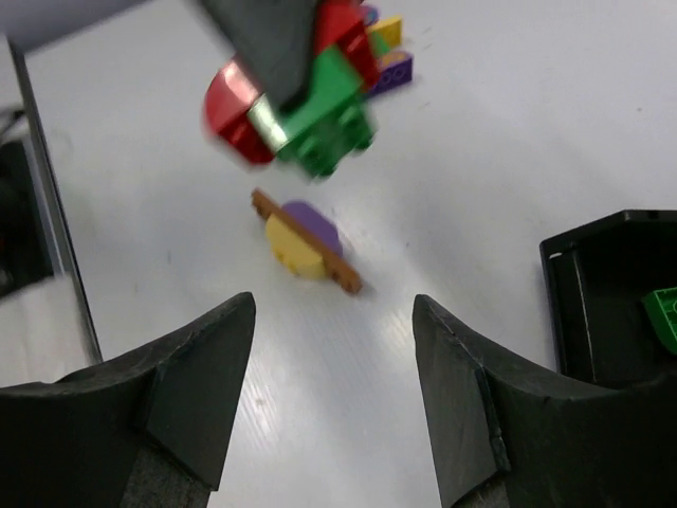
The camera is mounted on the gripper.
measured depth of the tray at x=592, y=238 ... 295 mm
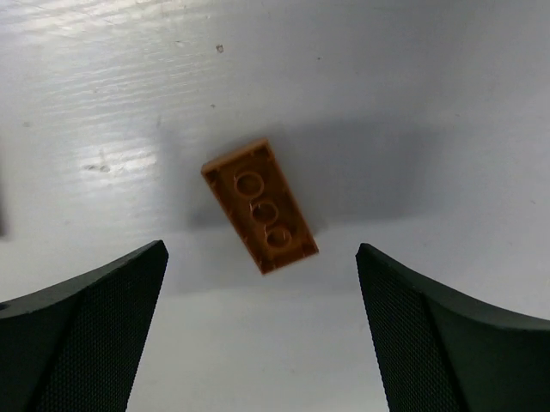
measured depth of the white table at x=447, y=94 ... 148 mm
